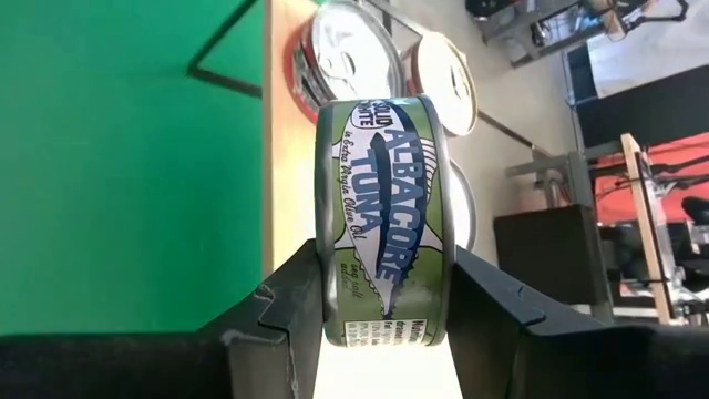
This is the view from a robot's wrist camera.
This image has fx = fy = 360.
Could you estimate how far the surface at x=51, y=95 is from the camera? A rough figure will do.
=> 26 centimeters
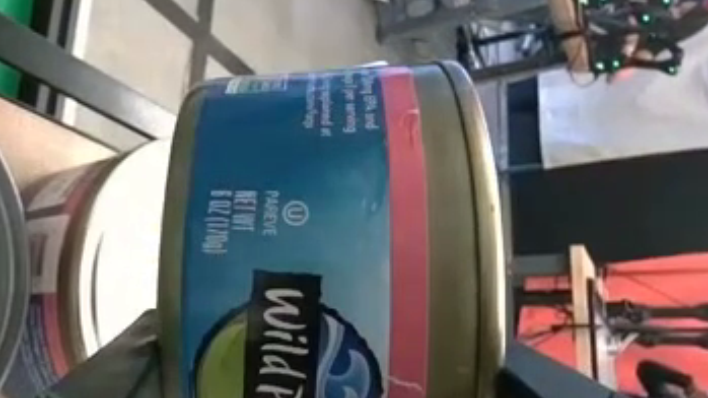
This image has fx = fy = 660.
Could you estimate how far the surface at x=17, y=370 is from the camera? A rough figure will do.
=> 15 centimeters
